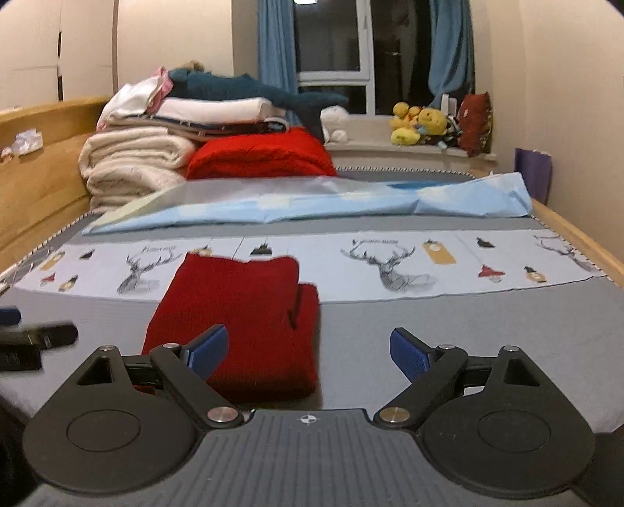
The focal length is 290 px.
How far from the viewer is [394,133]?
145.4 cm

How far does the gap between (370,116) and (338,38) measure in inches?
28.80

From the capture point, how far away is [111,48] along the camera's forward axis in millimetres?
1139

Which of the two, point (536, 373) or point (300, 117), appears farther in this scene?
point (300, 117)

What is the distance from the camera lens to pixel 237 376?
311 mm

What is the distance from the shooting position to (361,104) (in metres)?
2.124

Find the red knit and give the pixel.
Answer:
(242, 312)

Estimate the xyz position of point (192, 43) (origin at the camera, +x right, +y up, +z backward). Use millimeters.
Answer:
(-661, 1235, -1201)

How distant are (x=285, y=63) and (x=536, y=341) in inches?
85.50

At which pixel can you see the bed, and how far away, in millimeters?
(429, 332), 449 millimeters

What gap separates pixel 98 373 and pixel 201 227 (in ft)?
2.957

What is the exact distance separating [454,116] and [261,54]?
4.590ft

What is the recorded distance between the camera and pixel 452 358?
8.1 centimetres

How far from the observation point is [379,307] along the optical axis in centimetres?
51.9

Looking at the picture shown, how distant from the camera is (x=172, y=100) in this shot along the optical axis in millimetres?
1050

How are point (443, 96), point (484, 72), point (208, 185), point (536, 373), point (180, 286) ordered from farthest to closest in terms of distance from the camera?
1. point (443, 96)
2. point (484, 72)
3. point (208, 185)
4. point (180, 286)
5. point (536, 373)

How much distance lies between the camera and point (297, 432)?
0.053 metres

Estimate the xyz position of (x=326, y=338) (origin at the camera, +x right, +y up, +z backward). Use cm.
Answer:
(2.7, -12.3, -46.0)

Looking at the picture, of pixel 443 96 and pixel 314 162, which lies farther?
pixel 443 96
